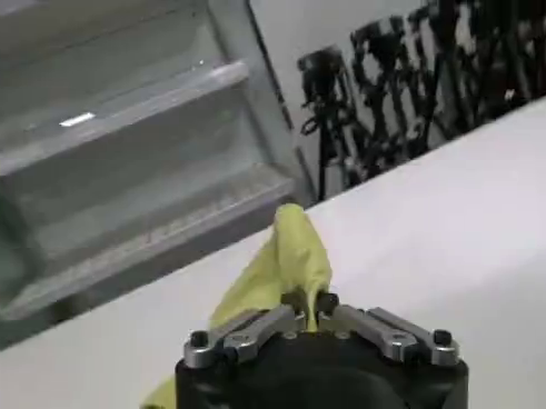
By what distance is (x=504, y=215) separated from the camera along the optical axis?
1.390 feet

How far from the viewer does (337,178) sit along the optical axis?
4.922 feet

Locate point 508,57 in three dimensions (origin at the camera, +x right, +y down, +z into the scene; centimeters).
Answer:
(90.7, -56.6, 137.2)

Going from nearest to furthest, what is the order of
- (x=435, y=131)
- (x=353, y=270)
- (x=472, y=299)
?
1. (x=472, y=299)
2. (x=353, y=270)
3. (x=435, y=131)

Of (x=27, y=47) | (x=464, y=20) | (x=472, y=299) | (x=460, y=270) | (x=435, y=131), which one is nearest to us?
(x=472, y=299)

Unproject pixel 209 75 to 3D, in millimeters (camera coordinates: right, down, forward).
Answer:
(-177, -364, 1044)

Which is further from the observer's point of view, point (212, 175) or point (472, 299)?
point (212, 175)

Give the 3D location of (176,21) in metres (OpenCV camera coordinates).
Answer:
(-0.336, -0.637, 1.294)

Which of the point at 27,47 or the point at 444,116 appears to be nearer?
the point at 27,47

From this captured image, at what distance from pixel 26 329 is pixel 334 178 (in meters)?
1.170

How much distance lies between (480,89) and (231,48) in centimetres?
92.5

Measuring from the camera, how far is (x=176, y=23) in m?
1.297

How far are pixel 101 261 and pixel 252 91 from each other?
70.1 centimetres

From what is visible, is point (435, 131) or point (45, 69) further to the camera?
point (435, 131)

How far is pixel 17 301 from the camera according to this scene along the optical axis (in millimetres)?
1028

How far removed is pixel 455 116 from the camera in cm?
145.1

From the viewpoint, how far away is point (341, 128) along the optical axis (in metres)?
1.210

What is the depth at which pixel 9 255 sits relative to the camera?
1196mm

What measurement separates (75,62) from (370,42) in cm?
101.0

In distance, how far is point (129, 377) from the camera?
1.350ft

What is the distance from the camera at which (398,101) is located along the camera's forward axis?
132.0 centimetres

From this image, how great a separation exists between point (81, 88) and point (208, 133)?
0.444 m

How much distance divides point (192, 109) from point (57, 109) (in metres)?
0.446
